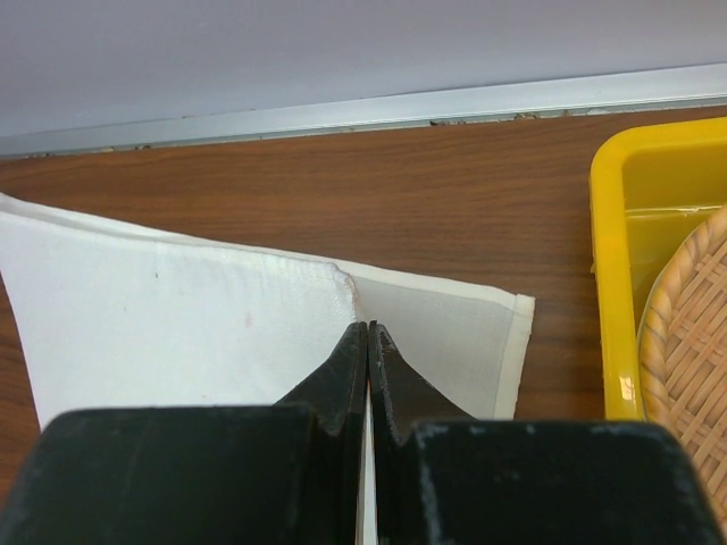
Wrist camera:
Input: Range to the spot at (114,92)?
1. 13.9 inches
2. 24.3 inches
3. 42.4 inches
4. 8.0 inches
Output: 1. 13.9 inches
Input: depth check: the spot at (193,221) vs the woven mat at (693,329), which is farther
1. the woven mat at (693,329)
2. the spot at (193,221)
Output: 2. the spot at (193,221)
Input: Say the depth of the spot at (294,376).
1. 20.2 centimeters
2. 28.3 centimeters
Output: 2. 28.3 centimeters
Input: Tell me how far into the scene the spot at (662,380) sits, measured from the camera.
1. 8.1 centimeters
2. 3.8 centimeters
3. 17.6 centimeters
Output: 3. 17.6 centimeters
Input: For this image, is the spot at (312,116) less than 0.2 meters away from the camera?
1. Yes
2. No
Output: 2. No
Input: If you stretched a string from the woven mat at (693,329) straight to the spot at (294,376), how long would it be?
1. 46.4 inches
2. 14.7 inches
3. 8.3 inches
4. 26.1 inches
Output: 3. 8.3 inches
